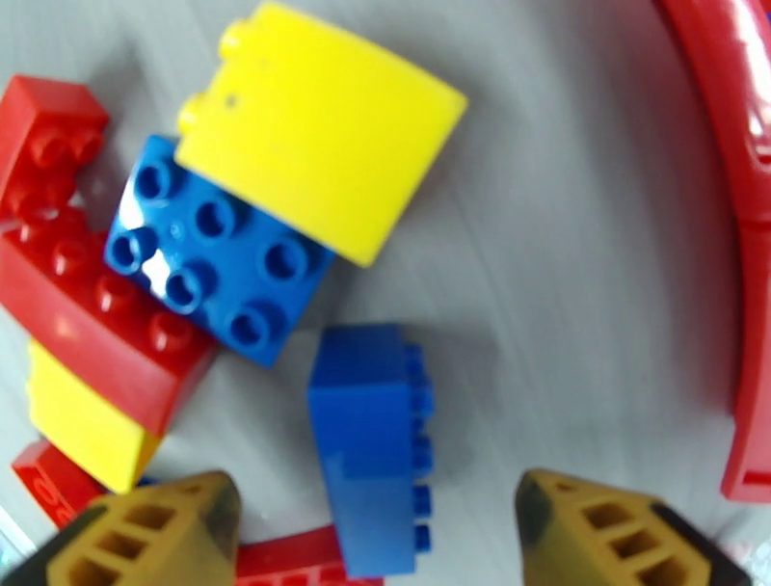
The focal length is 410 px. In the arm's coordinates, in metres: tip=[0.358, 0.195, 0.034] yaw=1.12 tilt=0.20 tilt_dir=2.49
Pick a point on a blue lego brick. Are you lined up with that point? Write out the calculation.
Blue lego brick: pixel (221, 261)
Going straight down, the gripper lands at: (390, 495)
Gap right in the image ≈ -0.033 m
Gap up in the image ≈ 0.057 m
Image right, in the arm's axes = (cos(yaw), sin(yaw)) = (cos(1.12), sin(1.12)) = (0.436, 0.900)
Image up, in the arm's axes = (-sin(yaw), cos(yaw)) = (-0.900, 0.436)
Move = gap right × image right + gap up × image up = -0.033 × (0.436, 0.900) + 0.057 × (-0.900, 0.436) = (-0.066, -0.005) m
Goal = tip + move = (0.358, 0.195) + (-0.066, -0.005) = (0.292, 0.190) m
Length of the move = √((-0.066)² + (-0.005)²) = 0.066 m
Lined up (within 0.02 m)? 0.066 ≥ 0.02, so no
